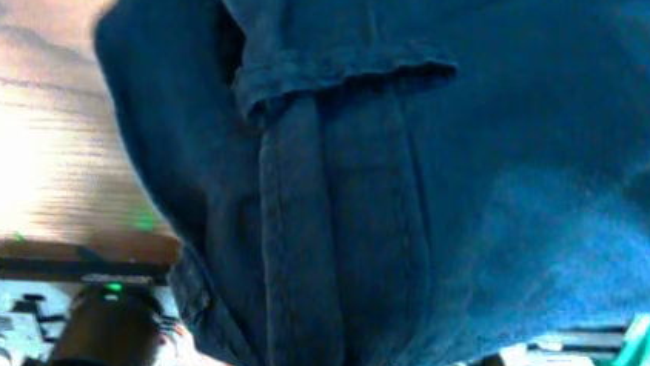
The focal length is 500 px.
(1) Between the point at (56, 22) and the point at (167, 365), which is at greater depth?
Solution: The point at (167, 365).
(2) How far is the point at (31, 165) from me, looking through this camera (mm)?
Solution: Approximately 308 millimeters.
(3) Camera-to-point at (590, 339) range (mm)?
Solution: Approximately 367 millimeters.
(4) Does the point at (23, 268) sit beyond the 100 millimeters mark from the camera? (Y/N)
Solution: Y.
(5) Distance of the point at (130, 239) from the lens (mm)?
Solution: Approximately 337 millimeters.
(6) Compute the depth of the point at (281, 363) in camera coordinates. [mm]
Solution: Approximately 83 millimeters.
